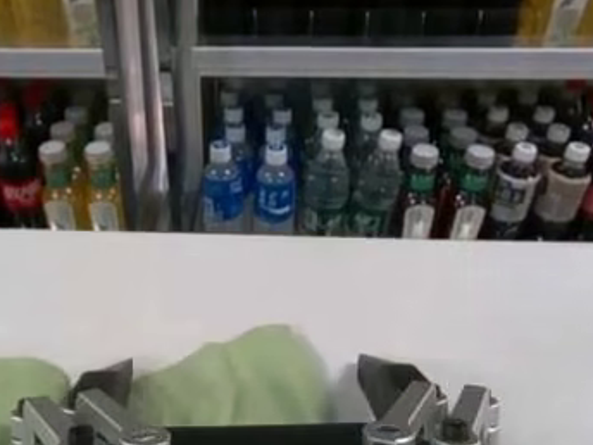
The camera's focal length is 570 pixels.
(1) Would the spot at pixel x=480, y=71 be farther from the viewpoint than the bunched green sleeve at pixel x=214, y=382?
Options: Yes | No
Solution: Yes
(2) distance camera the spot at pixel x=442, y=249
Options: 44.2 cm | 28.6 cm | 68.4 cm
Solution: 28.6 cm
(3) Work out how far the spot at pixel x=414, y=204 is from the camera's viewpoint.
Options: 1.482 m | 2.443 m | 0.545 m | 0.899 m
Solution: 0.899 m
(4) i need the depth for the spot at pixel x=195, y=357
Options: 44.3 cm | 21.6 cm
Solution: 21.6 cm
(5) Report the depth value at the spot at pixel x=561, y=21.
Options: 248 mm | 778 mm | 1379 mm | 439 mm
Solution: 778 mm
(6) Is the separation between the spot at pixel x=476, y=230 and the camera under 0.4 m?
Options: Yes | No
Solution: No
